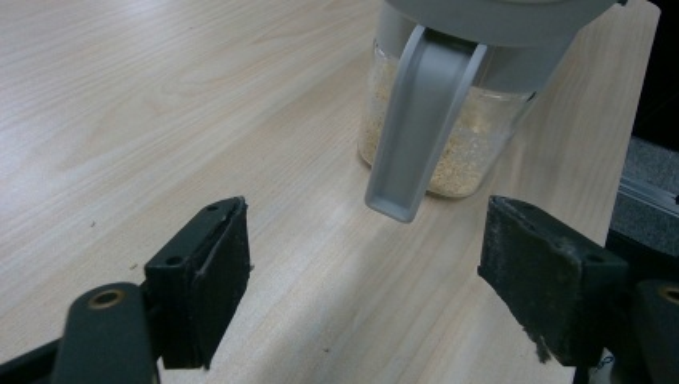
**To pick up the grey handle, how wide is it across? No need to be exact. Reply in plain English.**
Looks like 21 millimetres.

